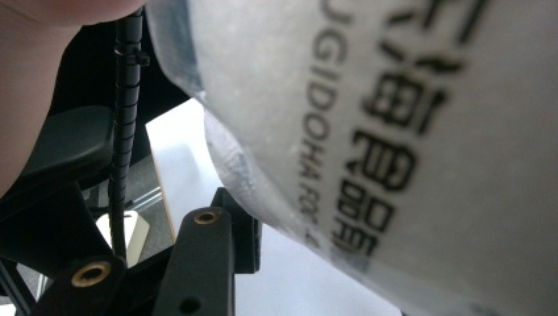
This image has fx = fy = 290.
Prompt: Depth reading at the surface at (334, 278)?
(A) 51.5 cm (B) 19.3 cm (C) 31.5 cm
Response: B

Prompt: In three-dimensional space, how far apart are the surface at (154, 137) and the surface at (99, 216)?
(A) 10.5 cm (B) 101.8 cm (C) 47.7 cm (D) 22.4 cm
Response: B

Prompt: Quick one: depth of the surface at (99, 216)?
(A) 35.4 cm (B) 116.1 cm (C) 19.5 cm (D) 64.1 cm
Response: B

Prompt: distance camera the surface at (154, 137)
(A) 36.3 cm (B) 67.2 cm (C) 19.6 cm
Response: A

Prompt: Looking at this photo, what's the depth of the surface at (15, 232)?
(A) 15.5 cm (B) 9.6 cm (C) 40.5 cm (D) 25.1 cm
Response: D

Prompt: Could you tell me how far apart the surface at (92, 237) and the surface at (104, 152) really are?
(A) 28.5 cm (B) 129.7 cm (C) 60.8 cm (D) 13.4 cm
Response: D

Prompt: Verify: the surface at (104, 152) has smaller depth from the camera than the surface at (92, 237).
(A) No (B) Yes
Response: B

